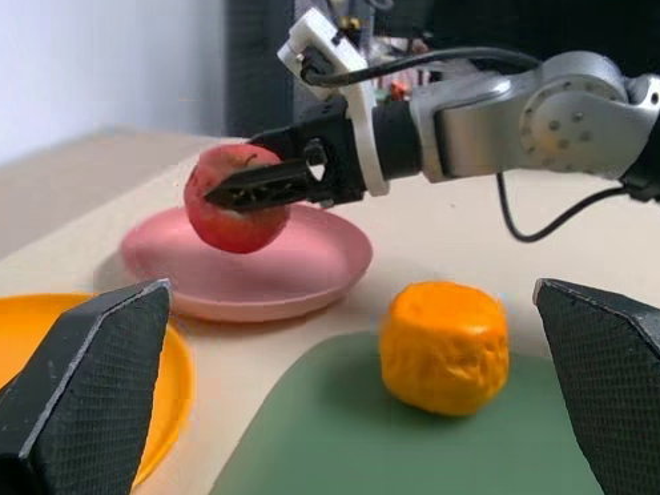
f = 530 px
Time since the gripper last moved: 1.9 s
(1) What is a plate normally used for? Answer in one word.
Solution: Eating
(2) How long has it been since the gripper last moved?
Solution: It has been 1.9 seconds since the gripper last moved.
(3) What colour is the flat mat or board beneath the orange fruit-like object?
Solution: It is green.
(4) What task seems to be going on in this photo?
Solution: A robot arm seems to be picking up or placing a red fruit over a plate.
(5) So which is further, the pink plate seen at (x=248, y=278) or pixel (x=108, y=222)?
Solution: pixel (x=108, y=222)
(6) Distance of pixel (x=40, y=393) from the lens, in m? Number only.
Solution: 0.060
